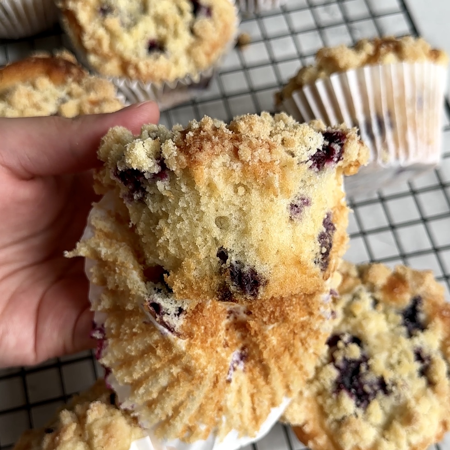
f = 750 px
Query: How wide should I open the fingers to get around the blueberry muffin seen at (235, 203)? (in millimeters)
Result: approximately 66 mm
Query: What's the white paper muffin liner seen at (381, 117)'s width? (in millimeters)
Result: approximately 57 mm
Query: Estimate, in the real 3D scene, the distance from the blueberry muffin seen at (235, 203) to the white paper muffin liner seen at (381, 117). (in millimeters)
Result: approximately 106 mm
